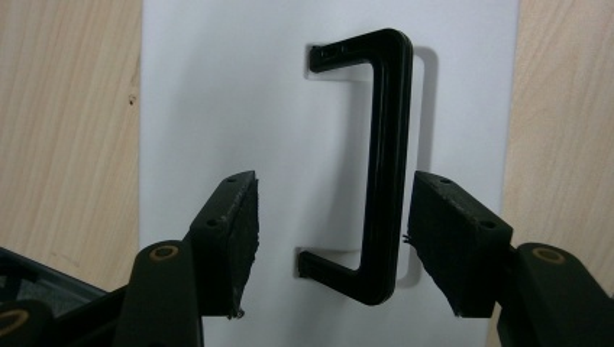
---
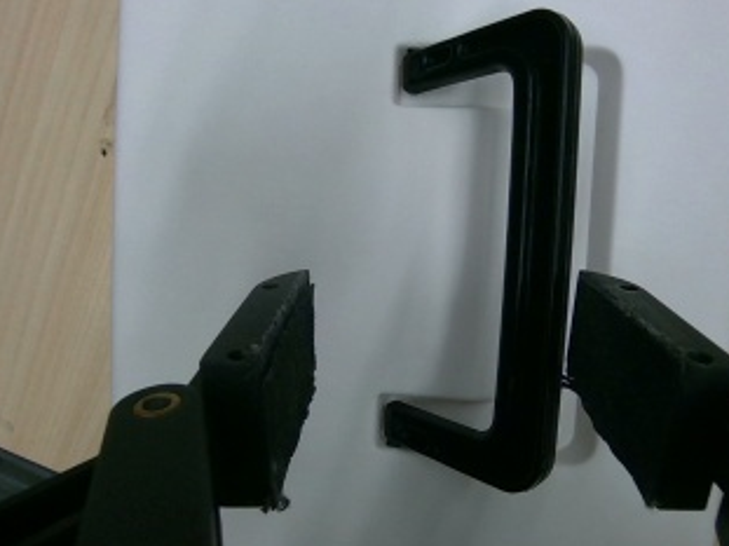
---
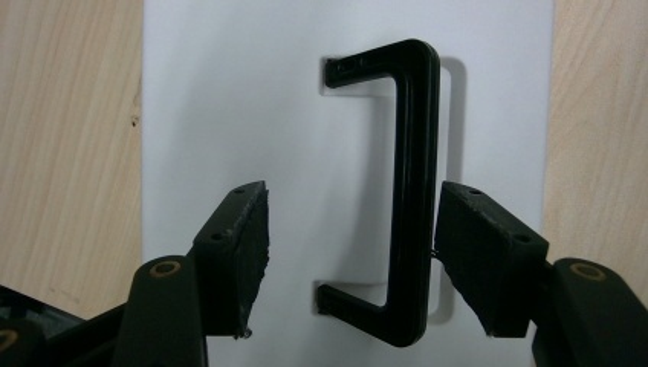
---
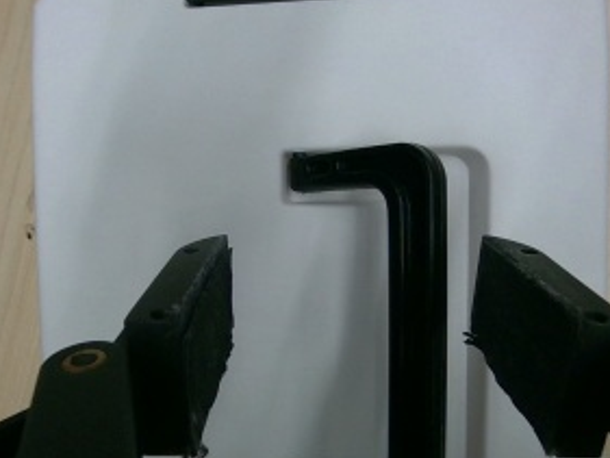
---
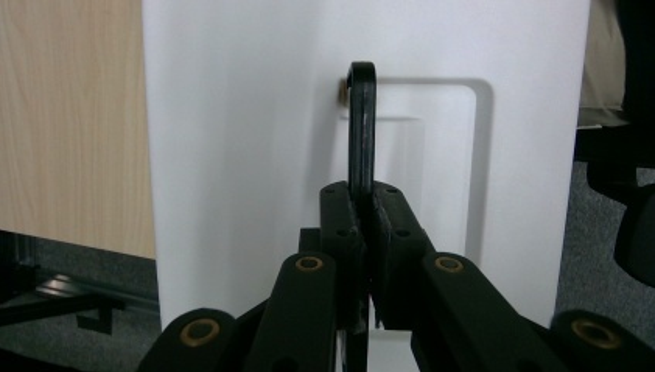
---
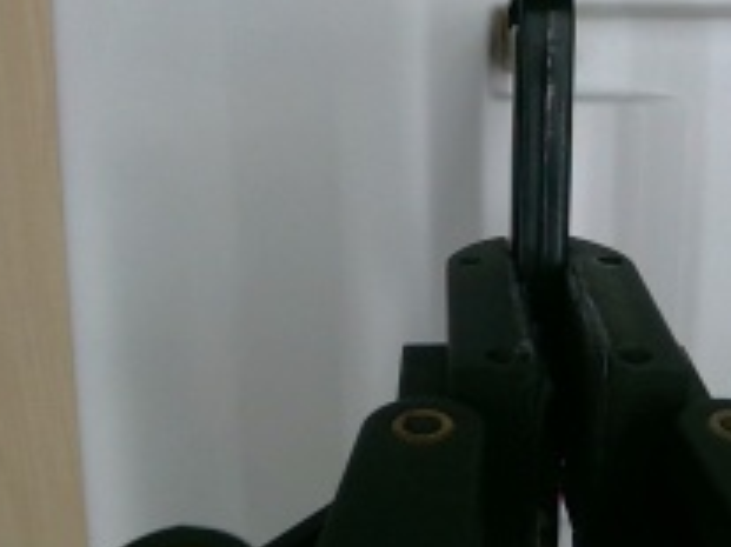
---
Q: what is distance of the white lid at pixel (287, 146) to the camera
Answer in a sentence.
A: The white lid at pixel (287, 146) sits 13.0 cm from the camera.
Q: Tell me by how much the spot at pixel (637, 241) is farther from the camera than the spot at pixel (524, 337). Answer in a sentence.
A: Seen from the camera, the spot at pixel (637, 241) lies further off than the spot at pixel (524, 337) by about 4.5 cm.
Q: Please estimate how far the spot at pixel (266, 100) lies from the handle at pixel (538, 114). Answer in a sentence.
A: The handle at pixel (538, 114) lies at a distance from the spot at pixel (266, 100) of about 5.4 cm.
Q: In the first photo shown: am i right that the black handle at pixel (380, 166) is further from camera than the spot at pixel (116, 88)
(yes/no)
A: No.
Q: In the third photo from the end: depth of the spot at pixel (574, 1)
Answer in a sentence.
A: The spot at pixel (574, 1) appears at a camera distance of 13.2 cm.
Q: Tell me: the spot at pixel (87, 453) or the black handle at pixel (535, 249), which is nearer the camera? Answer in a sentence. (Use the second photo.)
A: Depth-wise, of the spot at pixel (87, 453) and the black handle at pixel (535, 249), the nearer is the black handle at pixel (535, 249).
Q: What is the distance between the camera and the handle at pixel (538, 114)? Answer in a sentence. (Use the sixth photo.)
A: Seen from the camera, the handle at pixel (538, 114) lies at a depth of 9.1 cm.
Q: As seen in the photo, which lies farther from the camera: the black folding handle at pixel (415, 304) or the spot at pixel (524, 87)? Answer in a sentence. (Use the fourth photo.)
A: Of the black folding handle at pixel (415, 304) and the spot at pixel (524, 87), the one farther from the camera is the spot at pixel (524, 87).
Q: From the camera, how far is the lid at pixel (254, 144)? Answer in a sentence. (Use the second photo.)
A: The distance between the lens and the lid at pixel (254, 144) is 14.4 cm.
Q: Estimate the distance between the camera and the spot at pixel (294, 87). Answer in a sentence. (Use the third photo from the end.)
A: The camera is separated from the spot at pixel (294, 87) by 14.0 cm.
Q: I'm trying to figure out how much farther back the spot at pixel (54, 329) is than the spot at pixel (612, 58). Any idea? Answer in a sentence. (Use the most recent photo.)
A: Seen from the camera, the spot at pixel (54, 329) lies further off than the spot at pixel (612, 58) by about 29.7 cm.
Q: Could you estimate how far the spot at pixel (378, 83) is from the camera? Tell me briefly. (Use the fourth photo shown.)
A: The depth of the spot at pixel (378, 83) is 13.7 cm.
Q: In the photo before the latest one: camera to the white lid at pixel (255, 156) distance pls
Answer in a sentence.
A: Looking through the camera, the white lid at pixel (255, 156) is about 12.9 cm away.
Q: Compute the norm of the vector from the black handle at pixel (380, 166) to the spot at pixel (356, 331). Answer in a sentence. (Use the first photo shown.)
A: The distance separating the black handle at pixel (380, 166) and the spot at pixel (356, 331) is roughly 8.7 cm.
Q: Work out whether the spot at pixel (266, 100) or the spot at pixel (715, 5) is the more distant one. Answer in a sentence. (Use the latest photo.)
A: Given the spot at pixel (266, 100) and the spot at pixel (715, 5), the farther one from the lens is the spot at pixel (266, 100).
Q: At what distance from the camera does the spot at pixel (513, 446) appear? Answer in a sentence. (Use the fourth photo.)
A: In camera coordinates, the spot at pixel (513, 446) has a depth of 13.9 cm.
